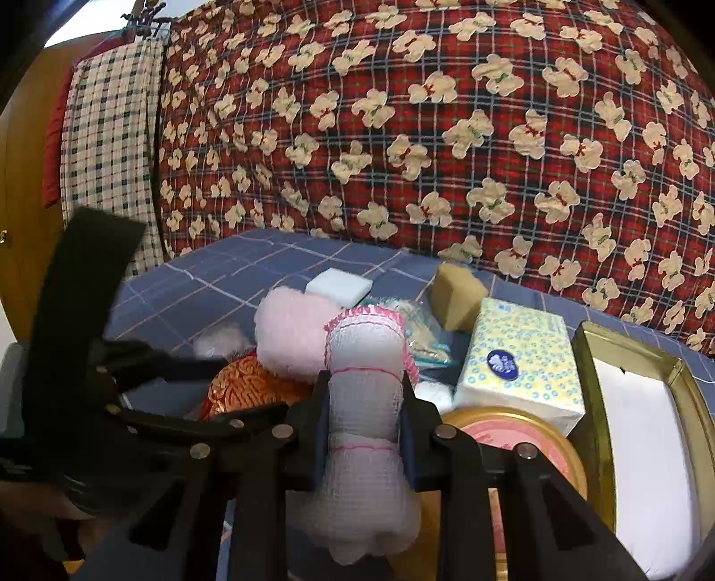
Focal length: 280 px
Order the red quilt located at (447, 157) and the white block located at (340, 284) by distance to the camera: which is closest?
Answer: The white block
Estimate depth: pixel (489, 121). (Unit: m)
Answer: 0.299 meters
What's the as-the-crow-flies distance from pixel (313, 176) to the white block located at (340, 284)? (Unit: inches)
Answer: 11.5 inches
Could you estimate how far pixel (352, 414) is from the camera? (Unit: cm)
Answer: 9.3 centimeters
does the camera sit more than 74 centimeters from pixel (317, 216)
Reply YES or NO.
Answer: NO
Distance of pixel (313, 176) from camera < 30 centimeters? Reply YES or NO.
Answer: NO
